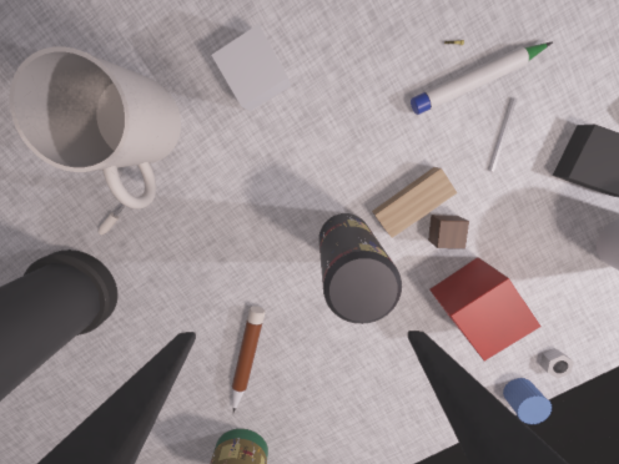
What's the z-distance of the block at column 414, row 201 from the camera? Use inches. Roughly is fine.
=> 13 inches.
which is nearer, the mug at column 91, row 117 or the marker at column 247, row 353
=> The mug.
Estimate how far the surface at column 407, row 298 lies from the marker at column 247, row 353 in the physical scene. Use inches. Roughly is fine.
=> 7 inches.
